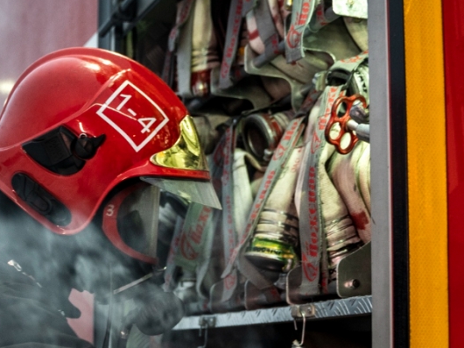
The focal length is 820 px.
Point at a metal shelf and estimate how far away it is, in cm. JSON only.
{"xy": [280, 313], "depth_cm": 128.1}
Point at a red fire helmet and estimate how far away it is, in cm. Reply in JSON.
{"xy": [92, 140], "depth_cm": 124.5}
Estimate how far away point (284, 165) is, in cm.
137.9
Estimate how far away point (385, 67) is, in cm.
87.6
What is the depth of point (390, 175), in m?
0.87
